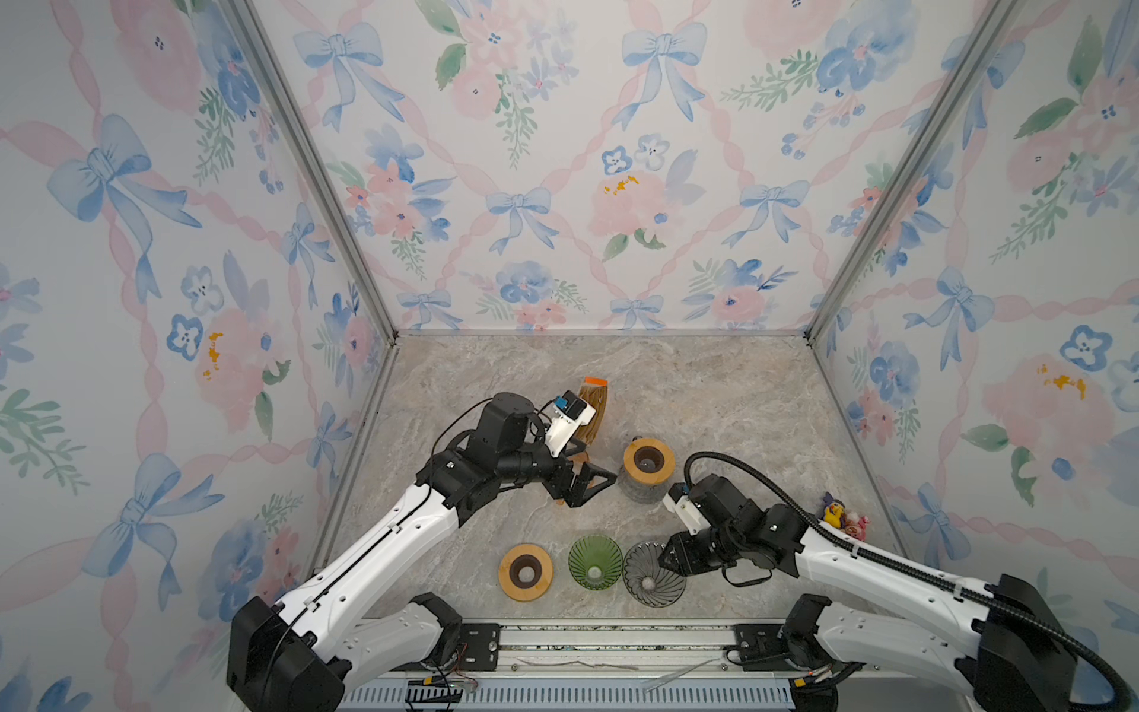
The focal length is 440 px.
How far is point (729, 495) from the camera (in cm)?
64.6
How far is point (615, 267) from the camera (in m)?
1.131
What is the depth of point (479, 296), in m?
1.195
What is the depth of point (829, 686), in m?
0.727
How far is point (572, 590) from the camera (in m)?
0.818
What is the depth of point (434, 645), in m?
0.639
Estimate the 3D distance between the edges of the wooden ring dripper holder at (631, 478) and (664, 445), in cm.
9.7
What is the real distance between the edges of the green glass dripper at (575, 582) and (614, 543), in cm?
9.8
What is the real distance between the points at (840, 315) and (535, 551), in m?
0.990
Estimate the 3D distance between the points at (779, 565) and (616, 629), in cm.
34.4
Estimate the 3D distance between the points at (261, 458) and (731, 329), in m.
1.161
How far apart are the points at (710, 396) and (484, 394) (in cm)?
56.8
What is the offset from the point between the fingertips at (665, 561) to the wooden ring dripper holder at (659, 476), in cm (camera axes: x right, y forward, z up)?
0.1, 5.5, 14.2
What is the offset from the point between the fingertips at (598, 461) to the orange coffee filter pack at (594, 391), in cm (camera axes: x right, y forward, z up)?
0.4, 28.9, 10.6
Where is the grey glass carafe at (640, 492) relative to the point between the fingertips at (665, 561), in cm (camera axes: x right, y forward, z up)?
-3.1, 9.8, 10.0
